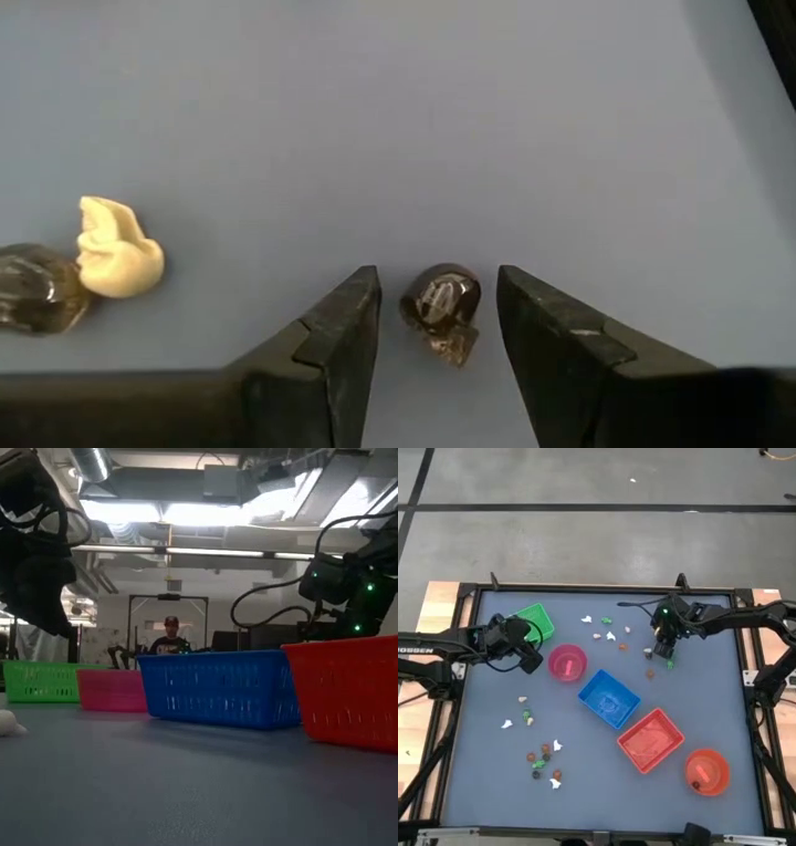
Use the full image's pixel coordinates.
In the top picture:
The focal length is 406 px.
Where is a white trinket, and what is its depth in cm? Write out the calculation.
Position in the image: (116, 250)
Opposite edges: (118, 297), (124, 205)
Span in the image = sqrt((124 - 118)^2 + (297 - 205)^2) = 92 px
Actual span: about 2.1 cm
Distance = focal length * actual span / span in the image = 406 * 2.1 / 92 = 9.3 cm
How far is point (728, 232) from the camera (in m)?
0.126
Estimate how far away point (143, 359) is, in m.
0.097
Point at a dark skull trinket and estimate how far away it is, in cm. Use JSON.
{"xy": [442, 308], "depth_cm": 10.0}
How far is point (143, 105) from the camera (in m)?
0.101
